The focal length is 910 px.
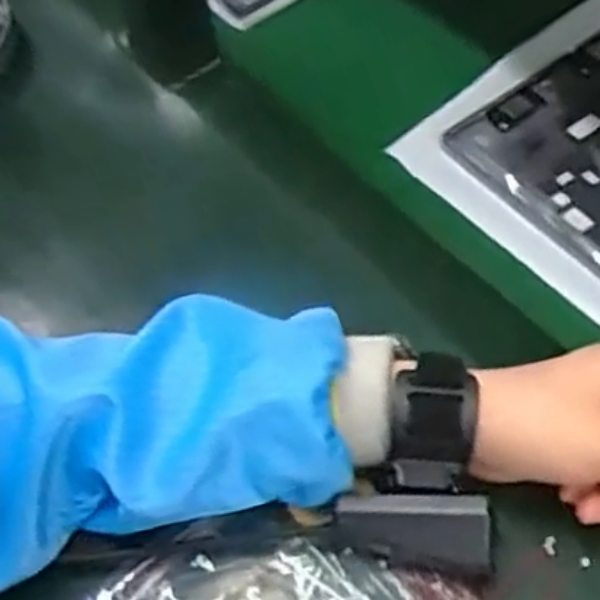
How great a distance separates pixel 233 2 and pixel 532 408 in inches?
16.59

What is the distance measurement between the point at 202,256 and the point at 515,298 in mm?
205

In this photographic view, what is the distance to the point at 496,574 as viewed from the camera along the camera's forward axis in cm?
39.8

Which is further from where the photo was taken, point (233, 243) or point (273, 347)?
point (233, 243)

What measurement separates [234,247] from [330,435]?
0.755 feet

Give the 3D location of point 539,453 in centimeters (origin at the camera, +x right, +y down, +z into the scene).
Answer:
(10.0, 6.4, 37.4)

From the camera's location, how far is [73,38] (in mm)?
648

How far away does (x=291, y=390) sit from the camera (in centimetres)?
37.3

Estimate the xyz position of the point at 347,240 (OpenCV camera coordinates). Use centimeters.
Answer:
(2.8, -3.5, 54.7)

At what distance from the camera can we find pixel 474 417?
0.380 m

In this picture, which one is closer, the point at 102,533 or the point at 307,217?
the point at 102,533

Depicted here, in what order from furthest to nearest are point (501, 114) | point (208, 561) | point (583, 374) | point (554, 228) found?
point (501, 114)
point (554, 228)
point (208, 561)
point (583, 374)

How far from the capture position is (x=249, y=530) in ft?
1.385

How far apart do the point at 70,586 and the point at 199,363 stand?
0.414ft

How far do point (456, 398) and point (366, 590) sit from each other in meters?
0.099

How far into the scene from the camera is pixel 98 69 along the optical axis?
0.625m

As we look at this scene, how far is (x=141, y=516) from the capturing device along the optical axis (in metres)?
0.393

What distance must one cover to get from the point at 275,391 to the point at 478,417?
3.38 inches

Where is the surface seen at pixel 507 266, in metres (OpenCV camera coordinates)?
(0.114, -0.018, 0.503)

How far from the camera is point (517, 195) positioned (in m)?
0.529

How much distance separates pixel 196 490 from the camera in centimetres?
38.9

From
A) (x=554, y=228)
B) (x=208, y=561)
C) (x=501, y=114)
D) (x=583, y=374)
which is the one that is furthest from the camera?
(x=501, y=114)
